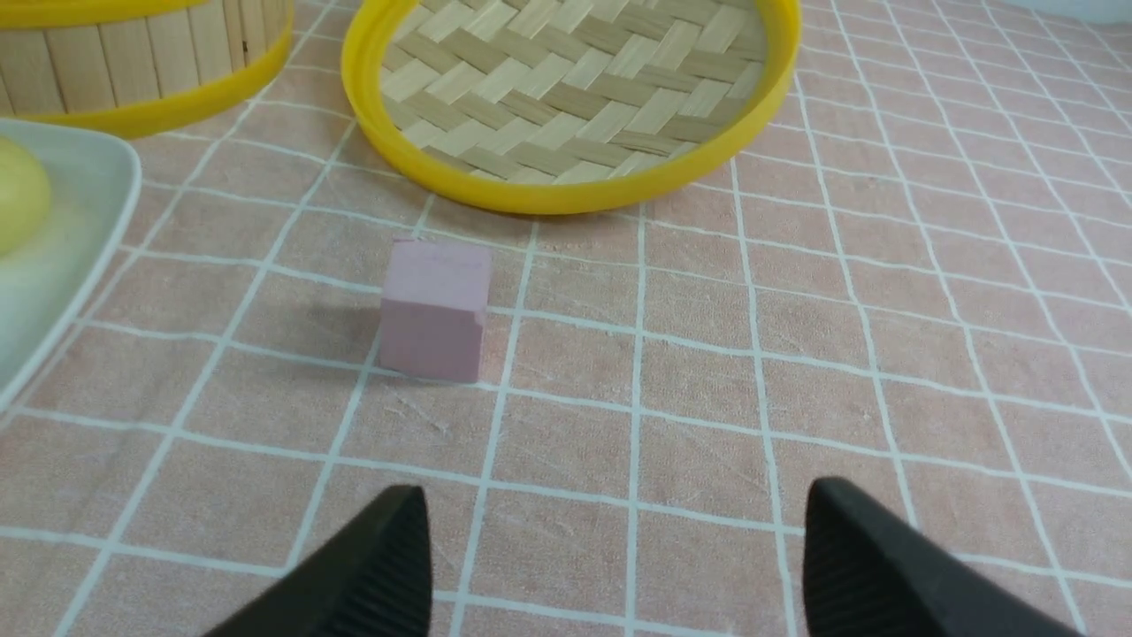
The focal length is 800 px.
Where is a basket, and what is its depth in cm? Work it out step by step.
Location: (552, 107)
Opposite edges: (353, 107), (778, 107)
Span in the image = 778 − 353 = 425 px
Physical span ≈ 20.0 cm
Distance from the camera = focal length × physical span / span in the image = 800 × 20.0 / 425 = 37.6 cm
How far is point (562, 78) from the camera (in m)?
0.416
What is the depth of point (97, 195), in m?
0.300
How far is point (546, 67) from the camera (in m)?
0.423
